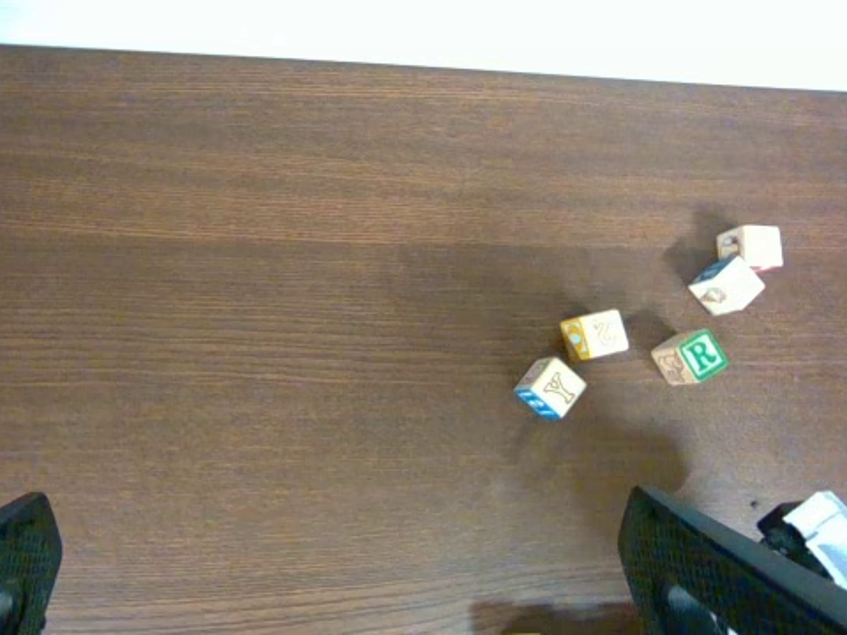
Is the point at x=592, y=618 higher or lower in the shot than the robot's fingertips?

lower

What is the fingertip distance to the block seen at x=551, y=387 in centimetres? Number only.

33.3

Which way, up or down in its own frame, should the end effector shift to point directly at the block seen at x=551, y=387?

down

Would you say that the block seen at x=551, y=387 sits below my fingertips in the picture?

no

